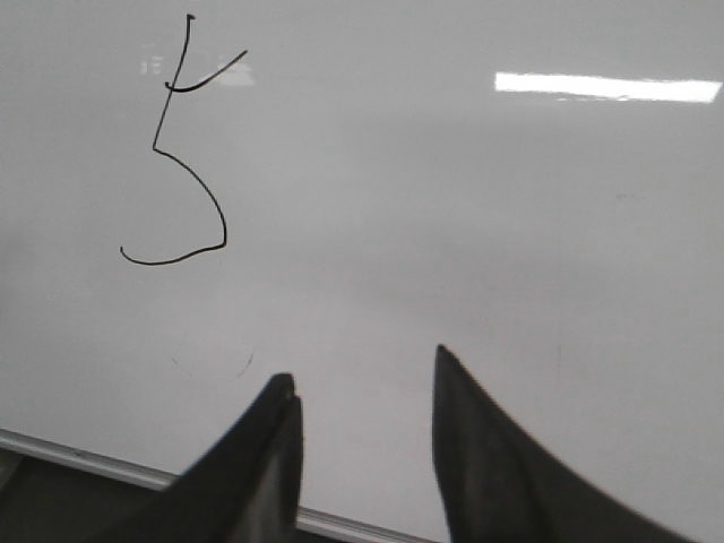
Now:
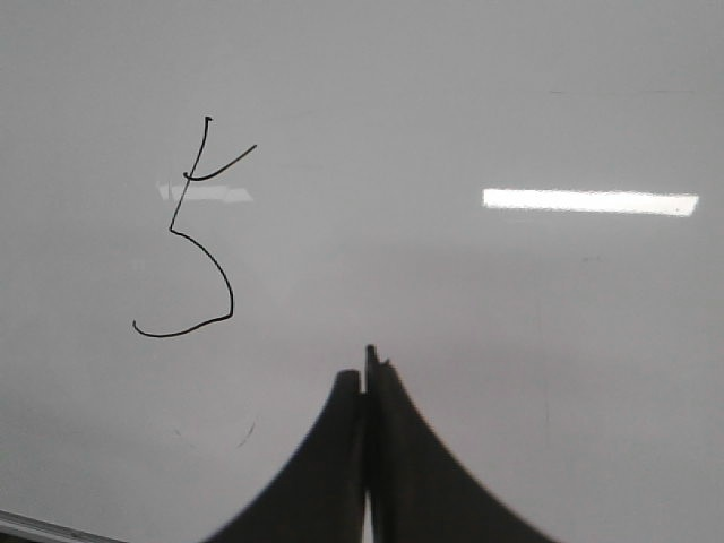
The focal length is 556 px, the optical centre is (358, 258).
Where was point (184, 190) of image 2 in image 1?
[167, 103]
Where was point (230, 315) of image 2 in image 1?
[223, 244]
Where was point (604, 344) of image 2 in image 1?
[631, 289]
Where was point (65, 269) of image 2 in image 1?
[43, 188]
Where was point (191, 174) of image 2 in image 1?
[174, 85]
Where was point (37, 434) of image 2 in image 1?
[32, 357]
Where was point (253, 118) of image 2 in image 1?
[242, 17]
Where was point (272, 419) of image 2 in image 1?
[270, 351]
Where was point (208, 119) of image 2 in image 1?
[190, 17]
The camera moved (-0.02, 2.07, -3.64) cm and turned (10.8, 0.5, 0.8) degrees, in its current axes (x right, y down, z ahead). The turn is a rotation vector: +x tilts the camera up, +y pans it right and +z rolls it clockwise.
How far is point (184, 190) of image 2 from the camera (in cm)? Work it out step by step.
Same point in image 1: (167, 103)
Lens distortion: small
With the camera's turn undone = (167, 103) rotated by (-10.8, -0.5, -0.8) degrees = (167, 214)
Shift in y = 214 - 190 = 24 px
Pixels from centre = 214 - 258 = -44 px
Depth = (focal length * move down - pixels from centre * move ahead) / shift = (556 * 2.07 - (-44) * (-3.64)) / 24 = (1150.92 - 160.16) / 24 = 990.76 / 24 = 41.3 cm
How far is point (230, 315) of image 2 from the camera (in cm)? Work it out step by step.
Same point in image 1: (223, 244)
Lens distortion: small
With the camera's turn undone = (223, 244) rotated by (-10.8, -0.5, -0.8) degrees = (217, 352)
Shift in y = 352 - 315 = 37 px
Pixels from centre = 352 - 258 = 94 px
Depth = (focal length * move down - pixels from centre * move ahead) / shift = (556 * 2.07 - 94 * (-3.64)) / 37 = (1150.92 - (-342.16)) / 37 = 1493.08 / 37 = 40.4 cm
